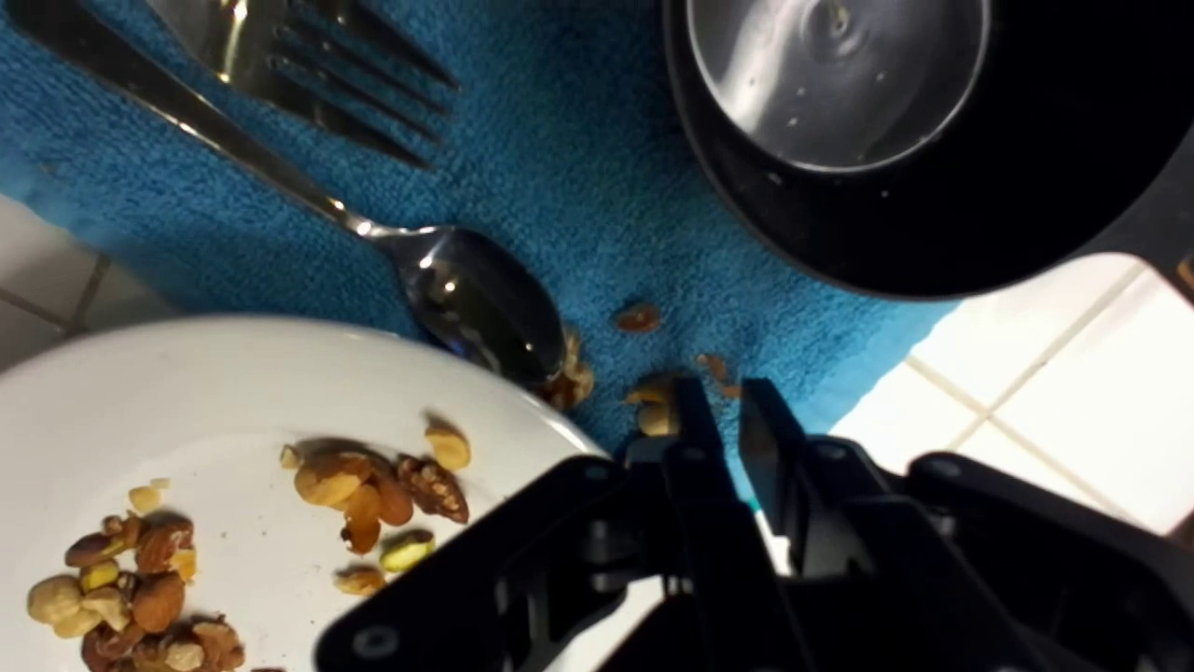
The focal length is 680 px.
What width must the gripper clear to close on the brown nut at [159, 598]? (in millimeters) Leave out the unit. 18
